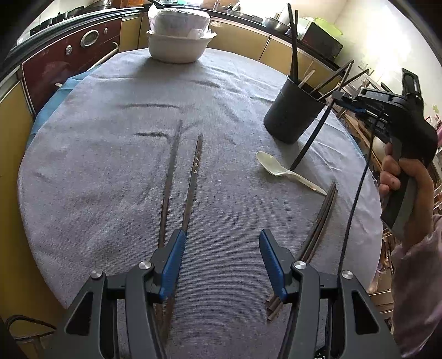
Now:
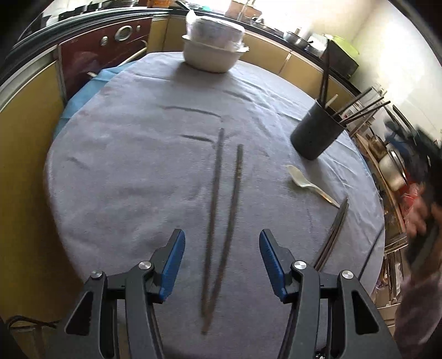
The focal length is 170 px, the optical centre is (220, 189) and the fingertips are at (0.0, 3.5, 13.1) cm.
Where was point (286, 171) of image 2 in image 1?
[256, 159]
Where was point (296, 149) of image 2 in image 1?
[270, 133]
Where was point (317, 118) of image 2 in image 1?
[291, 96]
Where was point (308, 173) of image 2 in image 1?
[285, 158]
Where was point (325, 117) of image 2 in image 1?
[301, 94]
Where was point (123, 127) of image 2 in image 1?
[82, 134]
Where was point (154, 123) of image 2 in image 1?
[112, 124]
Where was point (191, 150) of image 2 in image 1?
[144, 149]
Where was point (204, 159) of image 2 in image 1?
[157, 156]
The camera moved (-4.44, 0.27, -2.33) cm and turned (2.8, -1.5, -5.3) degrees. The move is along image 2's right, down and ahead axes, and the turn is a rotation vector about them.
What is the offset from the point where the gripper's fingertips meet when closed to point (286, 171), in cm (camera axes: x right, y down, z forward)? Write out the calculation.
Same point in image 1: (256, 159)
Lens distortion: too large to triangulate
Depth ≈ 25.8 cm
Right of the camera ≈ 10.5 cm
Down from the camera ≈ -2.8 cm
Offset = (right, down, depth) - fingertips = (10.5, -2.8, 25.8) - (0.0, 3.5, 13.1) = (10.5, -6.3, 12.7) cm
Is that point where the fingertips would close? no
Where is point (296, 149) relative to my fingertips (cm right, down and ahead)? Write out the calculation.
Same point in image 1: (270, 133)
Lens distortion: too large to triangulate
Depth ≈ 30.3 cm
Right of the camera ≈ 14.7 cm
Down from the camera ≈ -7.9 cm
Offset = (right, down, depth) - fingertips = (14.7, -7.9, 30.3) - (0.0, 3.5, 13.1) = (14.7, -11.4, 17.2) cm
Is that point where the fingertips would close? no
